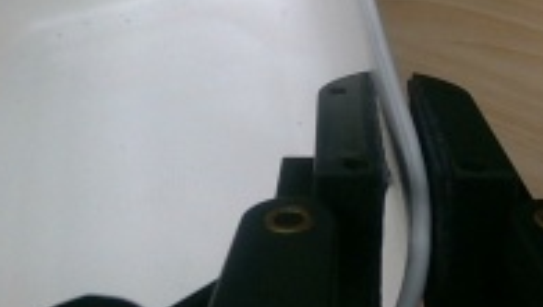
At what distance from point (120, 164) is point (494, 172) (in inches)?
8.15

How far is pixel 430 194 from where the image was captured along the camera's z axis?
0.082m

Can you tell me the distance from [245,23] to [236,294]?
0.231 metres

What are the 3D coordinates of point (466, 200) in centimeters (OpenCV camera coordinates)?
(2.4, 0.6, 7.3)

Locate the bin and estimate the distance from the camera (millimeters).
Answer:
[20,45], 301 millimeters

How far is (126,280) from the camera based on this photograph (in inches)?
9.21

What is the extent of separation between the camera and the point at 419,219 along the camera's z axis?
0.081 metres

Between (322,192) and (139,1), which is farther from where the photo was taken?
(139,1)

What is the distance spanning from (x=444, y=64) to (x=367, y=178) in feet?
0.676

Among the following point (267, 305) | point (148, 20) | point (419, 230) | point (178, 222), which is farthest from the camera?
point (148, 20)

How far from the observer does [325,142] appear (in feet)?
0.274

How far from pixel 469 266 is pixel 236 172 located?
172 millimetres

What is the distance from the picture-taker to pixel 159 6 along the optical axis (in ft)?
0.976

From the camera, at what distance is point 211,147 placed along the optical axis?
0.252m

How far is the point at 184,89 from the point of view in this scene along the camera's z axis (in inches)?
10.65

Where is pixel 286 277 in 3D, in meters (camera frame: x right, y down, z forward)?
(0.002, 0.013, 0.063)

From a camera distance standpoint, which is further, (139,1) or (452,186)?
(139,1)

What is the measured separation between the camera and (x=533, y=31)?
26.4cm
